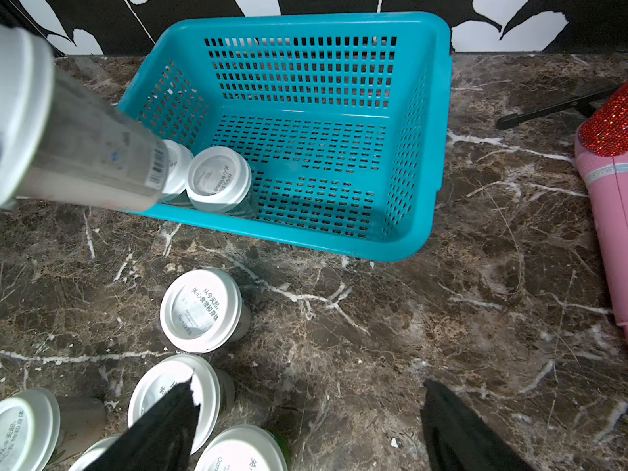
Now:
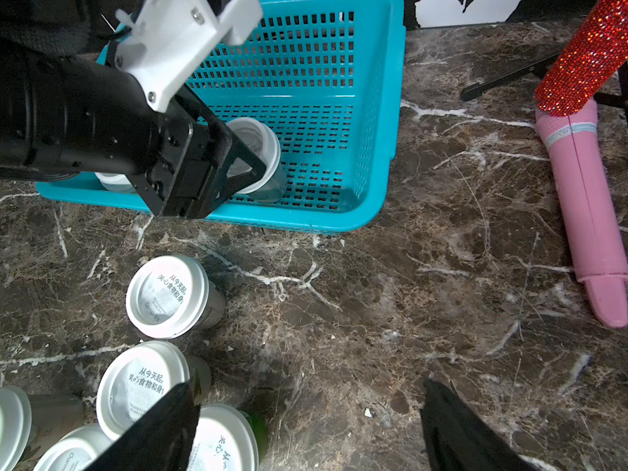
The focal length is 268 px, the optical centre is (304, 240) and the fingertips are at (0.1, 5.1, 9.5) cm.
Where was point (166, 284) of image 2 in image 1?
[199, 298]
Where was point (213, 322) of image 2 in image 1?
[239, 336]
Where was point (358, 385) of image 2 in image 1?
[385, 413]
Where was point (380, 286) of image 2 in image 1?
[409, 313]
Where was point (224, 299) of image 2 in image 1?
[250, 313]
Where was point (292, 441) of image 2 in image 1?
[315, 465]
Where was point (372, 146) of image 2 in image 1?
[415, 176]
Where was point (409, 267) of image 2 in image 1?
[440, 295]
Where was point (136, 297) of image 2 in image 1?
[169, 308]
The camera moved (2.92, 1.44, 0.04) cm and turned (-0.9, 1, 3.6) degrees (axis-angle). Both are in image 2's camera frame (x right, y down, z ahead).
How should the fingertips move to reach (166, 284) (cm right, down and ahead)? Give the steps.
Same point in image 1: (199, 298)
Lens distortion: small
Without the rotation = (199, 298) rotated by (0.9, -1, -3.6) degrees = (198, 301)
Parallax in x = 198 − 166 = 32 px
Pixels from centre = 198 − 304 = -106 px
Depth = (focal length × move right − pixels from centre × move ahead) / parallax = (268 × 2.92 − (-106) × 0.04) / 32 = (782.56 − (-4.24)) / 32 = 786.8 / 32 = 24.6 cm
Right of the camera ≈ -12.7 cm
Down from the camera ≈ 3.8 cm
From the fingertips = (right, down, depth) − fingertips = (-12.7, 3.8, 24.6) − (0.1, 5.1, 9.5) = (-12.8, -1.3, 15.1) cm
If I closed now, would that point be between the fingertips? no
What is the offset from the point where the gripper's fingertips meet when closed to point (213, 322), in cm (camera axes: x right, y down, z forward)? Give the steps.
Same point in image 1: (239, 336)
Lens distortion: small
Without the rotation = (239, 336) rotated by (0.9, -1, -3.6) degrees = (240, 336)
Parallax in x = 240 − 213 = 27 px
Pixels from centre = 240 − 304 = -64 px
Depth = (focal length × move right − pixels from centre × move ahead) / parallax = (268 × 2.92 − (-64) × 0.04) / 27 = (782.56 − (-2.56)) / 27 = 785.12 / 27 = 29.1 cm
Right of the camera ≈ -9.9 cm
Down from the camera ≈ 8.4 cm
From the fingertips = (right, down, depth) − fingertips = (-9.9, 8.4, 29.1) − (0.1, 5.1, 9.5) = (-10.0, 3.3, 19.6) cm
If I closed now, would that point be between the fingertips? no
